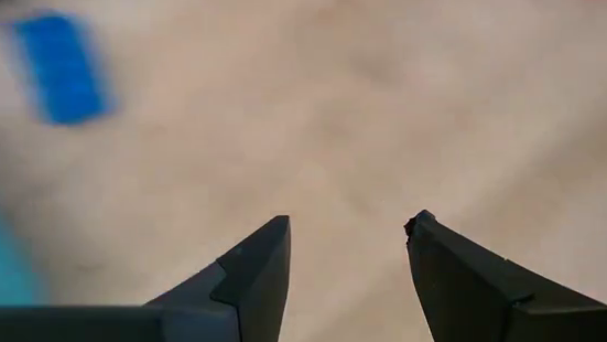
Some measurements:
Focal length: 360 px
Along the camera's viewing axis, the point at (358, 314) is 25.4 cm out.
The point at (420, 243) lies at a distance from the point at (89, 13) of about 26.6 cm.
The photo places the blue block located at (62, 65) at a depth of 22.7 cm.
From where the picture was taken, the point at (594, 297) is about 27.0 cm away.
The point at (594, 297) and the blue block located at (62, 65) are 41.8 cm apart.
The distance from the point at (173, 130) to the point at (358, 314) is 18.4 cm.
